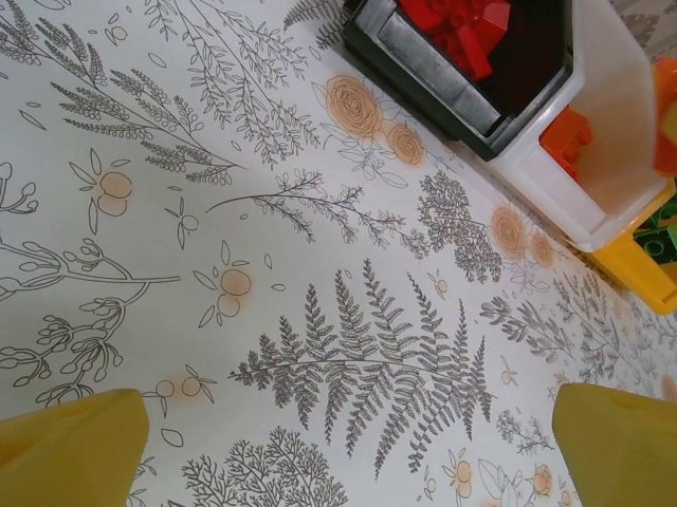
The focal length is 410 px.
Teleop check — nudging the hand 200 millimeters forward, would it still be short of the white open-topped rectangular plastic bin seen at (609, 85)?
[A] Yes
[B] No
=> [A] Yes
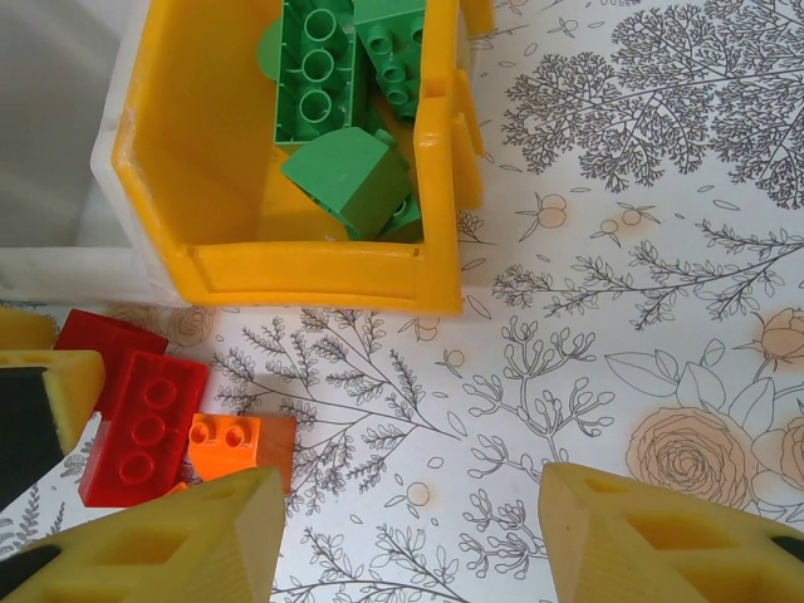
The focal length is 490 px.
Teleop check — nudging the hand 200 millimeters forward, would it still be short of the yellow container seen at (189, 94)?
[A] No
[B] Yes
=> [A] No
